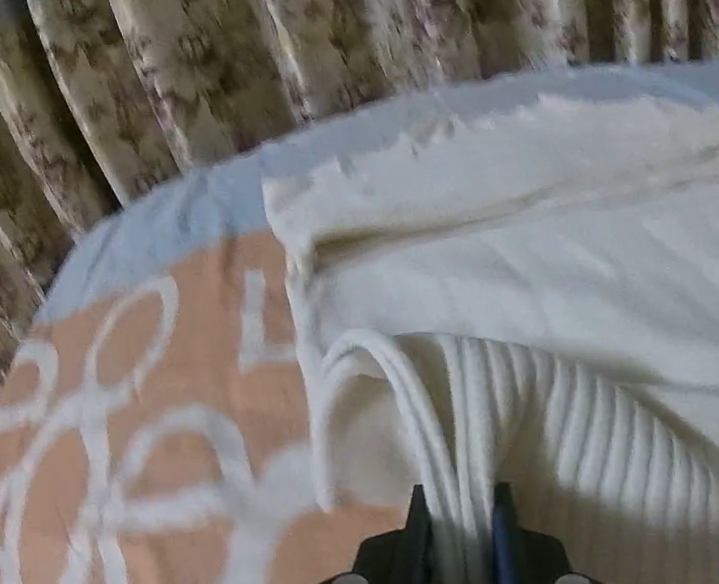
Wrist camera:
Q: Range to the spot at pixel (214, 216)?
[a] 78.3 centimeters
[b] 46.4 centimeters
A: [b] 46.4 centimeters
Q: Measure how much further back the spot at pixel (425, 59) is relative to the spot at pixel (276, 334).
[a] 40.9 centimeters
[b] 20.1 centimeters
A: [a] 40.9 centimeters
Q: Quick one: depth of the spot at pixel (472, 244)?
[a] 28.4 centimeters
[b] 11.1 centimeters
[c] 17.8 centimeters
[d] 7.0 centimeters
A: [a] 28.4 centimeters
Q: How far is the spot at pixel (621, 40) from where the picture was taken?
[a] 65.6 centimeters
[b] 165.8 centimeters
[c] 263.7 centimeters
[d] 104.3 centimeters
A: [a] 65.6 centimeters
